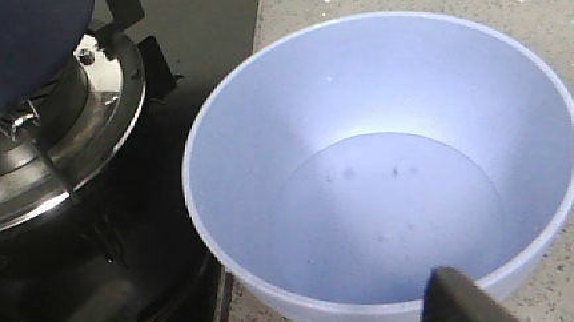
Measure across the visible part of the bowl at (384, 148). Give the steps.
Real size: about 14.5 cm
Edge pixels: (210, 250), (565, 89)
Size in pixels = sqrt((565 - 210)^2 + (250 - 89)^2) = 390 px
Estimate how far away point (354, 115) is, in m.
0.33
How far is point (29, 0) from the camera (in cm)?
29.6
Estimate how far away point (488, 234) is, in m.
0.28
